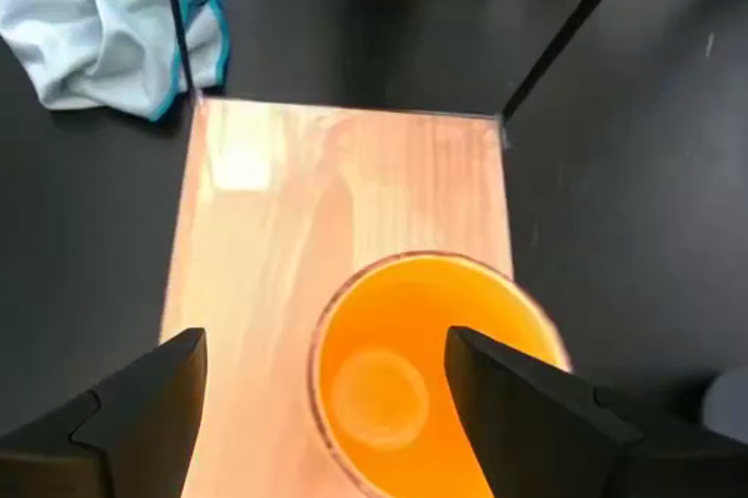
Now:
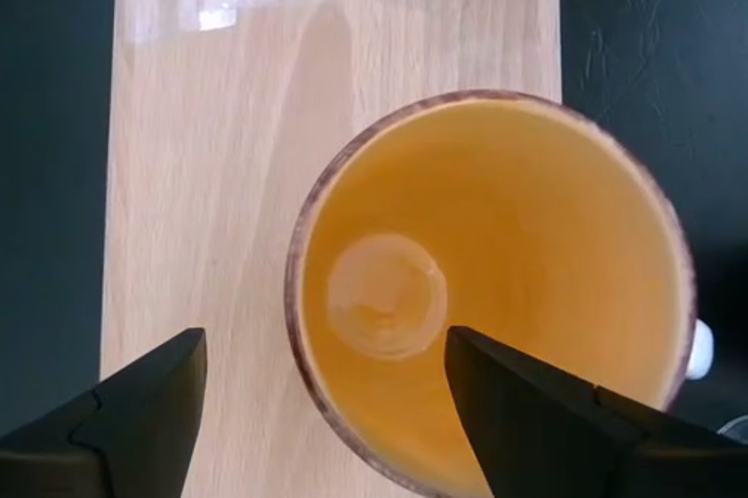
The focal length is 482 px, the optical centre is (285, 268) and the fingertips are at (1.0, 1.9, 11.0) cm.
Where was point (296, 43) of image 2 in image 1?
[314, 205]
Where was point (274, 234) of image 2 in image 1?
[293, 343]
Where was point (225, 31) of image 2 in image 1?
[263, 194]
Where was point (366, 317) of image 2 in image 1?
[366, 415]
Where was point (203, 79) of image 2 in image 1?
[244, 226]
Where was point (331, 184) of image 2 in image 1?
[338, 303]
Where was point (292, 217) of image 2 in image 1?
[310, 325]
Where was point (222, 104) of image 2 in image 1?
[257, 245]
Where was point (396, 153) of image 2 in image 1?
[381, 288]
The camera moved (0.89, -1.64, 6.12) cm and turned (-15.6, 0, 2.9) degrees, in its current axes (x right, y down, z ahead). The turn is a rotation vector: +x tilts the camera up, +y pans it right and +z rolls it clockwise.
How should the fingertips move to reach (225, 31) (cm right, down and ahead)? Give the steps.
Match in image 1: (263, 194)
Lens distortion: small
Without the rotation = (263, 194) rotated by (15.6, 0, -2.9) degrees = (254, 52)
Parallax in x = 254 - 225 = 29 px
Pixels from centre = 254 - 285 = -31 px
Depth = (focal length × move right - pixels from centre × move ahead) / parallax = (482 × 0.89 - (-31) × 6.12) / 29 = (428.98 - (-189.72)) / 29 = 618.7 / 29 = 21.3 cm
Right of the camera = (x - centre x) × depth / focal length = (225 - 285) × 21.3 / 482 = -2.7 cm
Down from the camera = (y - centre y) × depth / focal length = (31 - 268) × 21.3 / 482 = -10.5 cm
Offset = (right, down, depth) - fingertips = (-2.7, -10.5, 21.3) - (1.0, 1.9, 11.0) = (-3.7, -12.4, 10.3) cm
If I closed now, would that point be between the fingertips? no
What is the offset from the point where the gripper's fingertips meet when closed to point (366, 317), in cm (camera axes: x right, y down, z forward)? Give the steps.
Match in image 1: (366, 415)
Lens distortion: small
Without the rotation = (366, 415) rotated by (15.6, 0, -2.9) degrees = (366, 275)
Parallax in y = 275 - 317 = -42 px
Pixels from centre = 275 - 268 = 7 px
Depth = (focal length × move down - pixels from centre × move ahead) / parallax = (482 × (-1.64) - 7 × 6.12) / (-42) = (-790.48 - 42.84) / (-42) = -833.32 / (-42) = 19.8 cm
Right of the camera = (x - centre x) × depth / focal length = (366 - 285) × 19.8 / 482 = 3.3 cm
Down from the camera = (y - centre y) × depth / focal length = (317 - 268) × 19.8 / 482 = 2.0 cm
Offset = (right, down, depth) - fingertips = (3.3, 2.0, 19.8) - (1.0, 1.9, 11.0) = (2.3, 0.1, 8.8) cm
If I closed now, would that point be between the fingertips? no
